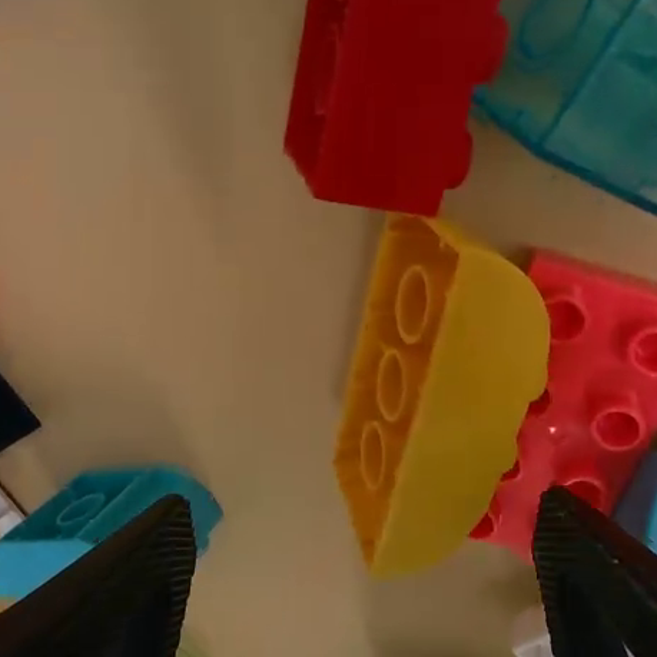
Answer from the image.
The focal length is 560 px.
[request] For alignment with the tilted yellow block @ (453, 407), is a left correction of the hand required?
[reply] nope
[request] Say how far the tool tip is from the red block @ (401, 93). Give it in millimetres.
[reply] The gap is 68 millimetres.
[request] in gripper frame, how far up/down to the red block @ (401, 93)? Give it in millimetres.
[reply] It's 67 millimetres up in the gripper's frame.
